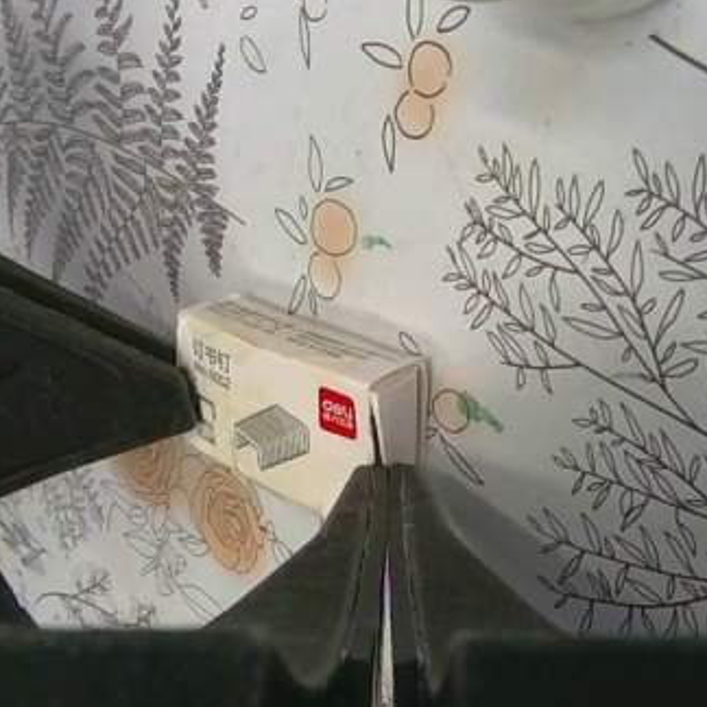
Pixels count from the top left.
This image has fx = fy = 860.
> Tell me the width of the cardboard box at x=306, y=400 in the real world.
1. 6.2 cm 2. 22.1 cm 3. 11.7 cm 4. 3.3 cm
4
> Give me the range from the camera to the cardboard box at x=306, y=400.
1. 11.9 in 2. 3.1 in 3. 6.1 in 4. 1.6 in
3
